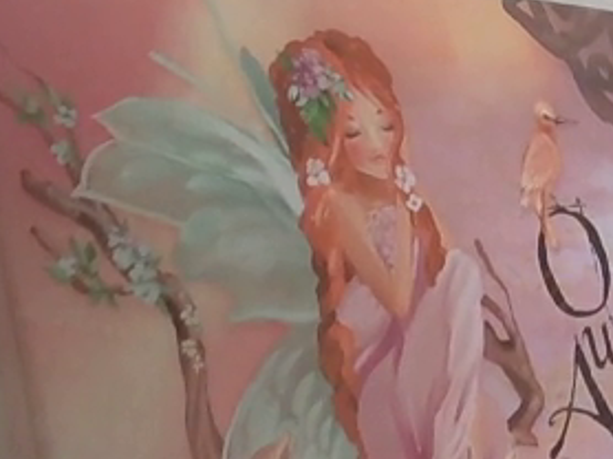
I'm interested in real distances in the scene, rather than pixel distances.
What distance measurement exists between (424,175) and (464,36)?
41mm

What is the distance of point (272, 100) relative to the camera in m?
0.164

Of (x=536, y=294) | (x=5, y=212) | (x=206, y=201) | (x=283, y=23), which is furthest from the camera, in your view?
(x=536, y=294)

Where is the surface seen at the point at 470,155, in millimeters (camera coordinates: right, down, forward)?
(37, -16, 194)

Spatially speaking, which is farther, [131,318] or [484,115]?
[484,115]

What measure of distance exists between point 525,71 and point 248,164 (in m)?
0.091

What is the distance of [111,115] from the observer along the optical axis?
143 mm

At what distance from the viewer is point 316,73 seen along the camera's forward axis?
173 millimetres

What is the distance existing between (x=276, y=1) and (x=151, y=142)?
44mm

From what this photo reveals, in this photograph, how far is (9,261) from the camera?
128mm

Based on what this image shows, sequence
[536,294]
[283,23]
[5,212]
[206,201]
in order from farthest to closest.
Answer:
[536,294], [283,23], [206,201], [5,212]

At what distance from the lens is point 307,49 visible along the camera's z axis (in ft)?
0.567

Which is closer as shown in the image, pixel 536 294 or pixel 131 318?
pixel 131 318

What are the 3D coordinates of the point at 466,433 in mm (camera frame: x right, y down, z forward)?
(32, 41, 171)

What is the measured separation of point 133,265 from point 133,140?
22 millimetres

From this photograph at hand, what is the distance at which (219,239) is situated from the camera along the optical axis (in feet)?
0.487

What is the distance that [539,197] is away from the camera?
8.03 inches

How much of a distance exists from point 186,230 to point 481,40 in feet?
0.321

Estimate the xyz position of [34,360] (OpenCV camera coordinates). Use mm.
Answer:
(-40, 19, 125)

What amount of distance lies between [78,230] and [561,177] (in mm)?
124

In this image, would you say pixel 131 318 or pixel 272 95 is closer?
pixel 131 318

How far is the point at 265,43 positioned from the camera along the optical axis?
0.548 ft

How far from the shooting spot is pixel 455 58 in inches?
7.84
